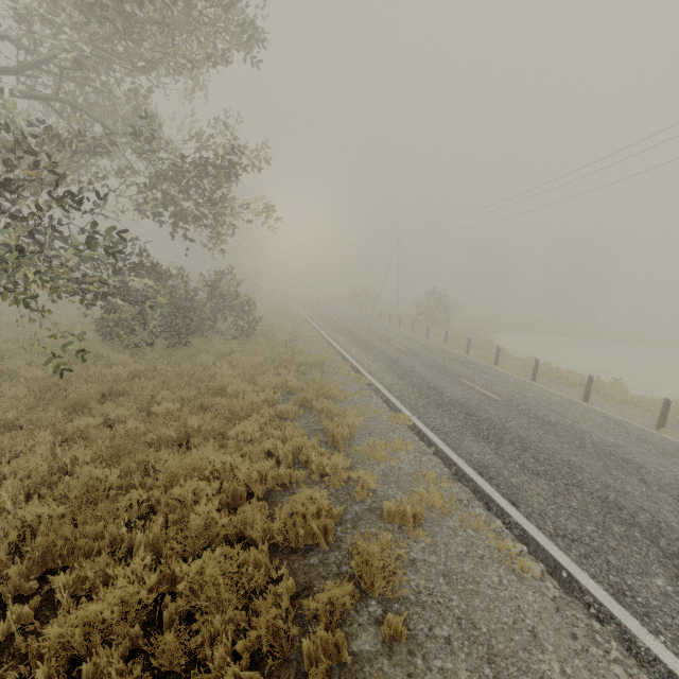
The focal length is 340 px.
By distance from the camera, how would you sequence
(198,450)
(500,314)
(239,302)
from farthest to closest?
(500,314) > (239,302) > (198,450)

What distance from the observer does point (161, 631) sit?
11.5ft

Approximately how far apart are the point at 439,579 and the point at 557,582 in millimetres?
1551

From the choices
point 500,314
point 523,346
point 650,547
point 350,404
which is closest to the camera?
point 650,547

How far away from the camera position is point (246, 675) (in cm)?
297

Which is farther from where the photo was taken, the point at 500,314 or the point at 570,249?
the point at 500,314

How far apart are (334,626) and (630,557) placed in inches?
166

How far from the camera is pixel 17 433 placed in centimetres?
642

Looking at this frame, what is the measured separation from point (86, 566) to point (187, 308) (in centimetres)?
1265

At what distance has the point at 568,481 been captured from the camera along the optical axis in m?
6.47

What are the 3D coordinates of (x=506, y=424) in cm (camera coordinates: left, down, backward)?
(-441, 225, -895)

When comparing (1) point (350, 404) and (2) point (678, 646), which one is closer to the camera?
(2) point (678, 646)

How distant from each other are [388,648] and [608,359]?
32158mm

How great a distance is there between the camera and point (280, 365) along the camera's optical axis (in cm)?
1284

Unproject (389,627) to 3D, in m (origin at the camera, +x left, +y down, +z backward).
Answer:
(-0.53, 3.01, -3.54)

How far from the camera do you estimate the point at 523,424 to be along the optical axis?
29.7ft

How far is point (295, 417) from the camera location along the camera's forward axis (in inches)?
345

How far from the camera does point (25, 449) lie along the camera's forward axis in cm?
586

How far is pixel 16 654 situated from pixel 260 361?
373 inches

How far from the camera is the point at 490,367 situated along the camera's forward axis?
16438mm

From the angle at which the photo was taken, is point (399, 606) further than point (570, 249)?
No

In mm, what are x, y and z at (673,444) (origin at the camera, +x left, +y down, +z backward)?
(-8884, 2782, -9039)
